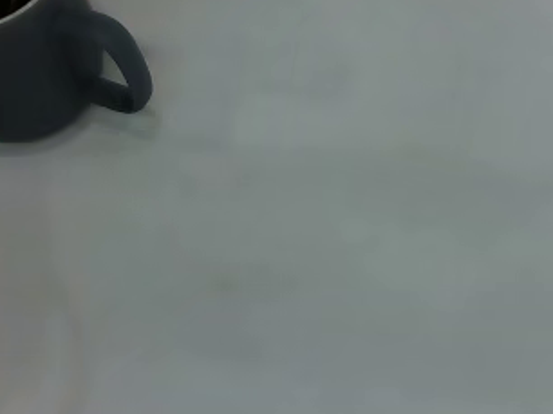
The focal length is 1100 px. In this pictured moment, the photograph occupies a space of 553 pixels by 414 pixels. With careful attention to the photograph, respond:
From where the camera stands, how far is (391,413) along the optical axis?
0.50 metres

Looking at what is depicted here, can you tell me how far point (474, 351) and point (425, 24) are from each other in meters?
0.21

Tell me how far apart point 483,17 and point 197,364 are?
0.877 ft

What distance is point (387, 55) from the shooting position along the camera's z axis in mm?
620

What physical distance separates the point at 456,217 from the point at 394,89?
8.8 centimetres

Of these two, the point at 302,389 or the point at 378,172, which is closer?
the point at 302,389

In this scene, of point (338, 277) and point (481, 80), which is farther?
point (481, 80)

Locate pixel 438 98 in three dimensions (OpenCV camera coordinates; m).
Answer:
(0.089, -0.060, 0.603)

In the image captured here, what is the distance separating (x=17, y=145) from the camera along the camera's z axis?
589 mm

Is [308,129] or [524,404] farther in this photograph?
[308,129]

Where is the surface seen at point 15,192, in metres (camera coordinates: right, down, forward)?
(-0.134, -0.007, 0.573)

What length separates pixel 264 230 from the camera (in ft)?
1.83

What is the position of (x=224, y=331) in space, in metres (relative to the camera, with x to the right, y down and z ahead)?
(-0.025, 0.060, 0.528)

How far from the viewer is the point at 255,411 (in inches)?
19.90

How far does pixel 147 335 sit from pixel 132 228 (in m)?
0.06

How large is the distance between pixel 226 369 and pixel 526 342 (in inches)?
5.68

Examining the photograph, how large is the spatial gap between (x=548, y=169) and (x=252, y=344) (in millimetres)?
185

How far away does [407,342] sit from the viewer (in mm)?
523

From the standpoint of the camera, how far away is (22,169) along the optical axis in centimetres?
58.1

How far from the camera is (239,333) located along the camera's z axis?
0.53 m

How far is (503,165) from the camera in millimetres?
579
